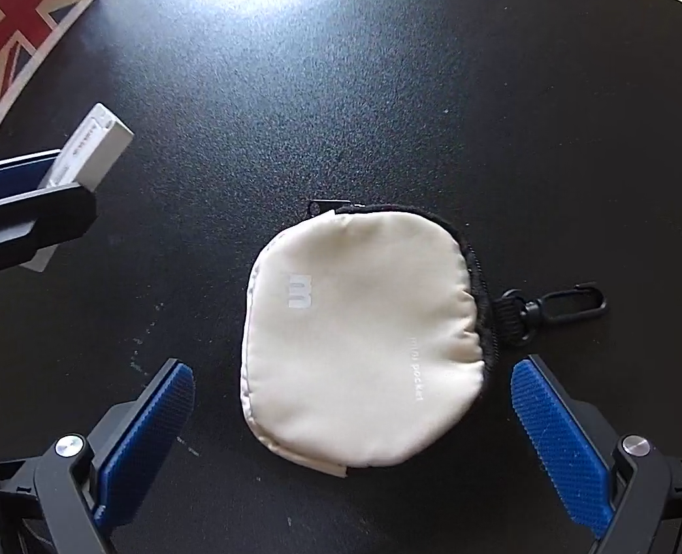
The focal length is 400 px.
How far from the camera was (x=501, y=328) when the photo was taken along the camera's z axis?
12.4 centimetres

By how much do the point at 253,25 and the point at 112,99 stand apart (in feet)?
0.310

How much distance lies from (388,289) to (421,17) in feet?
0.483

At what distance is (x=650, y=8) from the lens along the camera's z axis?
0.503ft

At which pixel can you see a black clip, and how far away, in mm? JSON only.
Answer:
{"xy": [566, 306], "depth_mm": 124}

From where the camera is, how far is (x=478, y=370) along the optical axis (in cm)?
10.7

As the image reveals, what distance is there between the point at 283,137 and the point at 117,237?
88 mm

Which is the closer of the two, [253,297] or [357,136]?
[253,297]

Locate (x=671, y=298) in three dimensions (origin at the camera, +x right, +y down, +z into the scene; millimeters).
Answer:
(127, 11, 116)

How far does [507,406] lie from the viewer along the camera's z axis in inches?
4.70

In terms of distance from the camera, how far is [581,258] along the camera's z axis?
127mm

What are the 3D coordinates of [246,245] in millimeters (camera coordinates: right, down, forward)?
(-36, -12, 150)

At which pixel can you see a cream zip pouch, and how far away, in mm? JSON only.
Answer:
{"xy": [360, 339], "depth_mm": 115}

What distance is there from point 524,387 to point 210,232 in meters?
0.126

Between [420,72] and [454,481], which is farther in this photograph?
[420,72]

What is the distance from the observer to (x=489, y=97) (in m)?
0.151

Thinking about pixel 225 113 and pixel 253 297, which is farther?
pixel 225 113

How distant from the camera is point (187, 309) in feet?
0.483

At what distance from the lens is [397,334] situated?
0.374 feet
